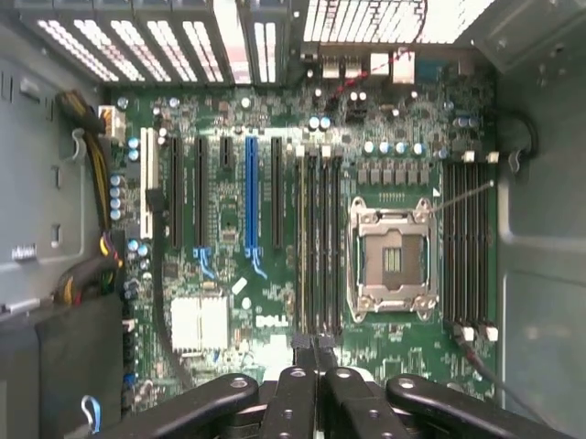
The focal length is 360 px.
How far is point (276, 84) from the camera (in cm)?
29.3
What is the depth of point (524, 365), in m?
0.275
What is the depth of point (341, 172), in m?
0.299
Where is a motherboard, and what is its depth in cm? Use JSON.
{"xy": [330, 210], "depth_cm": 29.7}
